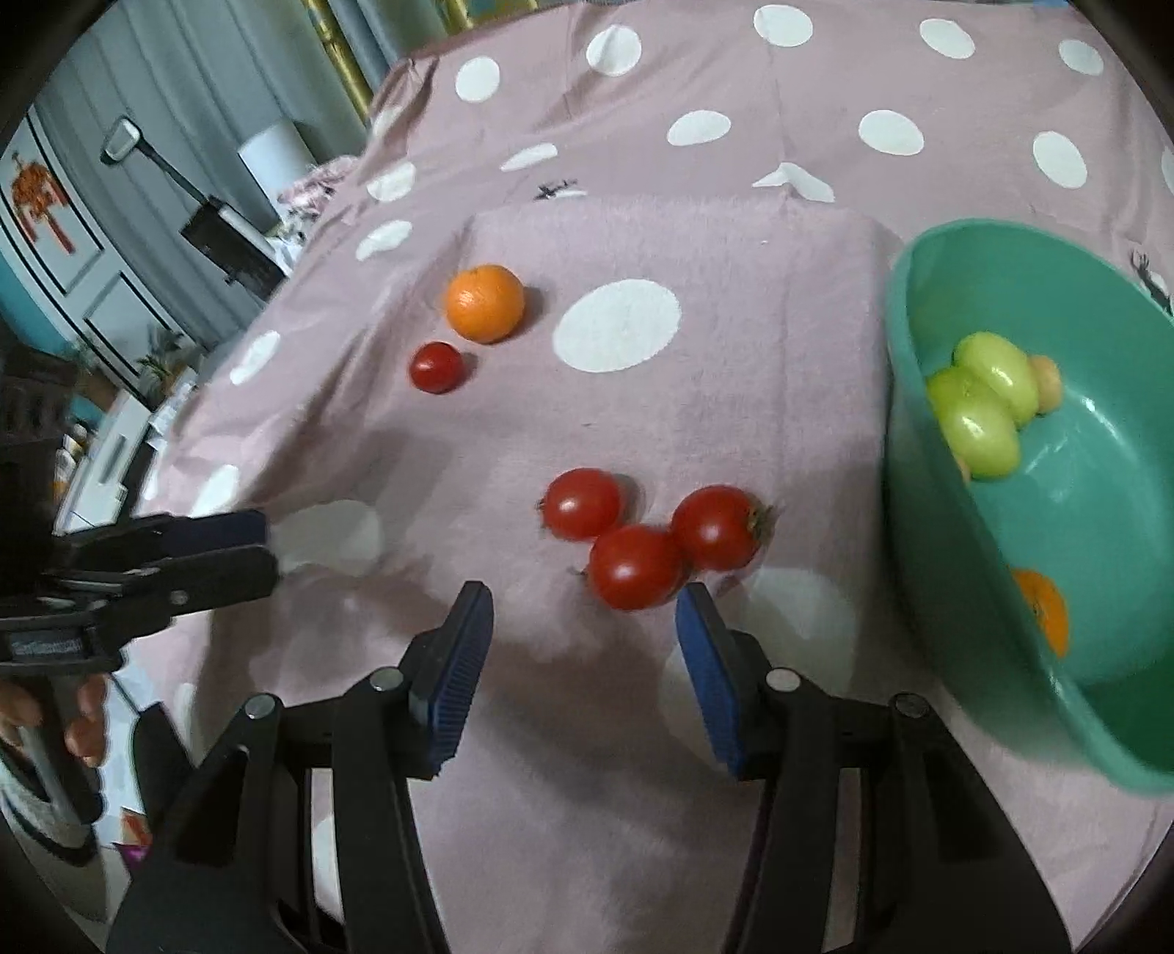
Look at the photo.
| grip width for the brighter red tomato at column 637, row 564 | 3.0 cm |
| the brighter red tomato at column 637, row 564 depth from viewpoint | 13.3 cm |
